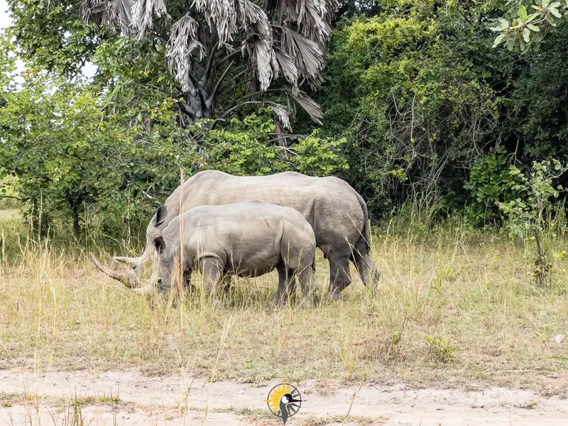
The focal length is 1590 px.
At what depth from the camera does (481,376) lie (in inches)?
500

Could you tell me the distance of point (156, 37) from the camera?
1297 inches

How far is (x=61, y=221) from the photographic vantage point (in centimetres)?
2948

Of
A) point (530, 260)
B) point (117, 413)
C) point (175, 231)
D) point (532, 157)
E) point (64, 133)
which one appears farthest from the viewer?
point (532, 157)

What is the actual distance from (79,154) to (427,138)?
919 centimetres

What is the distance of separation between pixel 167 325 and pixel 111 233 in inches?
476

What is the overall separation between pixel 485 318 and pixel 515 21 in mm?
4015

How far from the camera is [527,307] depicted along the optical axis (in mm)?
17562

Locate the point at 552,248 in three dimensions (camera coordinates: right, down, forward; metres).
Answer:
(3.71, 0.50, 22.02)

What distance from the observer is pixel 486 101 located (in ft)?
98.1

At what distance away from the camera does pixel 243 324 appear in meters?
16.2

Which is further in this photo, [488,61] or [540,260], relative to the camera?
[488,61]

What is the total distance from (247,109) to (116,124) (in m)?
5.98

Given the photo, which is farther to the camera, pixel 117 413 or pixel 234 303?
pixel 234 303

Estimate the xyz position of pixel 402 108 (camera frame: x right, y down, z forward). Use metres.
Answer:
(2.50, -2.20, 33.41)

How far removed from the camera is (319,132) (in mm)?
34750

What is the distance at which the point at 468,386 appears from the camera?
40.2 feet

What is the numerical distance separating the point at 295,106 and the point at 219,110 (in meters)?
2.38

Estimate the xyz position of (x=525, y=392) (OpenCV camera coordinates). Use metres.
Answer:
(1.81, 1.35, 11.87)

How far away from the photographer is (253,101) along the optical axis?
3300 cm

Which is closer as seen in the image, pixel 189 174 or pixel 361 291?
pixel 361 291

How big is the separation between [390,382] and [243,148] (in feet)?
54.8

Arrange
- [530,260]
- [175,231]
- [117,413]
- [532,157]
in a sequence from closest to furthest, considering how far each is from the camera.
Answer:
1. [117,413]
2. [175,231]
3. [530,260]
4. [532,157]
